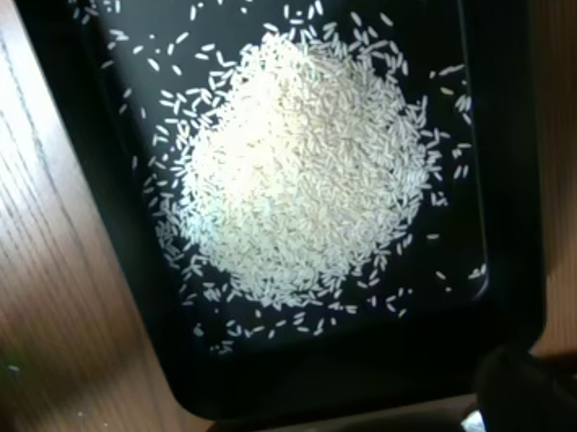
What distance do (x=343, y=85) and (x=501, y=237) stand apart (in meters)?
0.115

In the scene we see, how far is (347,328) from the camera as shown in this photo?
0.310m

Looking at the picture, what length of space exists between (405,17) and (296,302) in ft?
0.517

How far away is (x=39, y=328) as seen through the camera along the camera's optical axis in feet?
0.980

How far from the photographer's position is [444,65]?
250mm

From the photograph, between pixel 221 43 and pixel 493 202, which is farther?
pixel 493 202

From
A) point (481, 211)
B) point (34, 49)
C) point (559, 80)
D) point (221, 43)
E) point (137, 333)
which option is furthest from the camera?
point (137, 333)

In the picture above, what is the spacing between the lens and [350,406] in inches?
13.00

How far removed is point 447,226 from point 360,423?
0.139 meters

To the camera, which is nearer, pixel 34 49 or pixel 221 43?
pixel 34 49

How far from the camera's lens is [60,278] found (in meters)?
0.285

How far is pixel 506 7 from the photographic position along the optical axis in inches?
8.86

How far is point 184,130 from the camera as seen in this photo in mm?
251

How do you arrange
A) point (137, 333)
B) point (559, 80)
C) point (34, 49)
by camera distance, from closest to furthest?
point (34, 49) < point (559, 80) < point (137, 333)

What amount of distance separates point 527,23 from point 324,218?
0.124 meters

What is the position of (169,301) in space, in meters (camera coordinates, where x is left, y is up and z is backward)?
(0.066, -0.047, -0.288)

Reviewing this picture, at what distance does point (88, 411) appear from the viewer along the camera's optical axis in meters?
0.328

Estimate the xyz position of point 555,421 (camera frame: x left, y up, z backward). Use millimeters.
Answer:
(-38, -30, -82)

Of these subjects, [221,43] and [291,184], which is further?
[291,184]

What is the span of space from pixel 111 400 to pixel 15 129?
0.589 feet

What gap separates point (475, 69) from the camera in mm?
251

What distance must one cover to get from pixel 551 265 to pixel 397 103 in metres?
0.131

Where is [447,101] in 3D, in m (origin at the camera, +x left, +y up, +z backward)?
(-0.074, 0.055, -0.258)
